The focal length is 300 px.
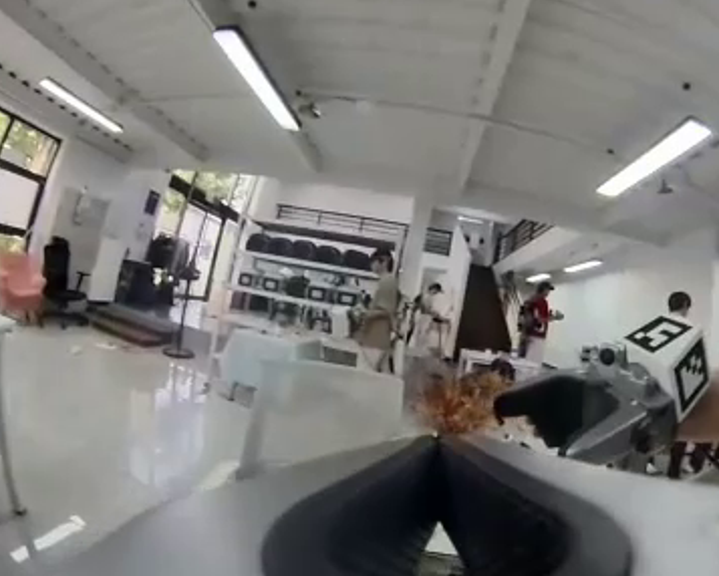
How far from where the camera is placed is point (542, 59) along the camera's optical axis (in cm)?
148.6

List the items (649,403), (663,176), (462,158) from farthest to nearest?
(462,158) → (663,176) → (649,403)

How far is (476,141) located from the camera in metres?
2.410

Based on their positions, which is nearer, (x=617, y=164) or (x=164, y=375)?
(x=617, y=164)

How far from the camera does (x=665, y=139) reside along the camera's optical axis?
3.886 ft

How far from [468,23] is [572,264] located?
4211 mm

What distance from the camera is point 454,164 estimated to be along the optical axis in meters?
3.259

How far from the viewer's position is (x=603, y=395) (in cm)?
21.8

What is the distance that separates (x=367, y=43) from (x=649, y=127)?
7.590ft

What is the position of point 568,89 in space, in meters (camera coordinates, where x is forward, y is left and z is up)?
(1.628, -1.443, 1.479)

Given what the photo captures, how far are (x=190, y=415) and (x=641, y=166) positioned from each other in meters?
4.061

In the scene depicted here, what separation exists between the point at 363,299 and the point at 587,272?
3.928 metres

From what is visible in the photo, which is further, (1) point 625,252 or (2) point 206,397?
(1) point 625,252

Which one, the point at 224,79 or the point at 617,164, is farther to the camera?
the point at 224,79

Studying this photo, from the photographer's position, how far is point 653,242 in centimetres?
297.0

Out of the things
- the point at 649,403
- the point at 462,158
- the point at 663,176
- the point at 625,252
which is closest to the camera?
the point at 649,403

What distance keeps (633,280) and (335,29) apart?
4771 millimetres

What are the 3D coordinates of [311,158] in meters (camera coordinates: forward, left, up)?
(3.713, 0.643, 1.621)

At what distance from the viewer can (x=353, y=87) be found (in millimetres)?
2391

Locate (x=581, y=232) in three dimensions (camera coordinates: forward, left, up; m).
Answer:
(3.663, -3.210, 0.846)

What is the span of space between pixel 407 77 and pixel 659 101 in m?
1.934

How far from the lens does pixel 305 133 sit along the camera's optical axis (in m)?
3.363

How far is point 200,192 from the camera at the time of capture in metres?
4.733
